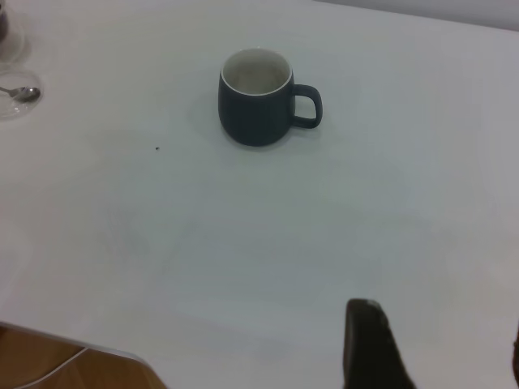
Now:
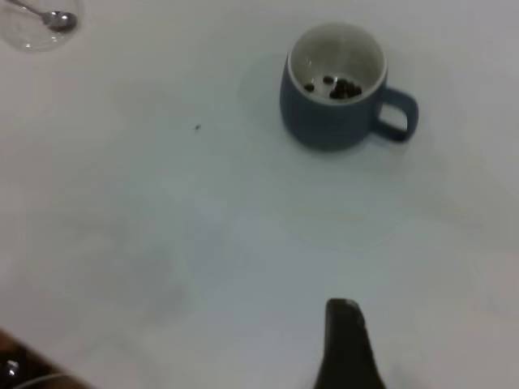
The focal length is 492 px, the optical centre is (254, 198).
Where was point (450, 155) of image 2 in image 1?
[350, 133]
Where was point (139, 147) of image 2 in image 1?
[111, 171]
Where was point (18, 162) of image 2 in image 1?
[8, 201]
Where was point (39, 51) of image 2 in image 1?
[11, 118]
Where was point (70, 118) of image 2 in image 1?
[48, 161]
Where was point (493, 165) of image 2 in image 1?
[381, 134]
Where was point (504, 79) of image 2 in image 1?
[373, 80]
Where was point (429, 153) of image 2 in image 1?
[335, 135]
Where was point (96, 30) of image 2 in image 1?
[57, 96]
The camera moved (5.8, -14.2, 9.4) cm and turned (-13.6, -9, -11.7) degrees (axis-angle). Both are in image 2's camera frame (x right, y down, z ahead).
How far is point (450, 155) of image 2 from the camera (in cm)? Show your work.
Match in image 1: (350, 133)
Lens distortion: small
With the camera's turn undone = (350, 133) rotated by (13.6, 9, 11.7) degrees = (467, 34)
Shift in y = 34 - 155 = -121 px
Pixels from centre = 34 - 198 = -164 px
Depth = (focal length × move down - pixels from centre × move ahead) / shift = (492 × (-14.2) - (-164) × 9.4) / (-121) = (-6986.4 - (-1541.6)) / (-121) = -5444.8 / (-121) = 45.0 cm
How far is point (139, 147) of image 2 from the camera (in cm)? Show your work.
Match in image 1: (111, 171)
Lens distortion: small
With the camera's turn undone = (111, 171) rotated by (13.6, 9, 11.7) degrees = (207, 32)
Shift in y = 32 - 147 = -115 px
Pixels from centre = 32 - 198 = -166 px
Depth = (focal length × move down - pixels from centre × move ahead) / shift = (492 × (-14.2) - (-166) × 9.4) / (-115) = (-6986.4 - (-1560.4)) / (-115) = -5426 / (-115) = 47.2 cm
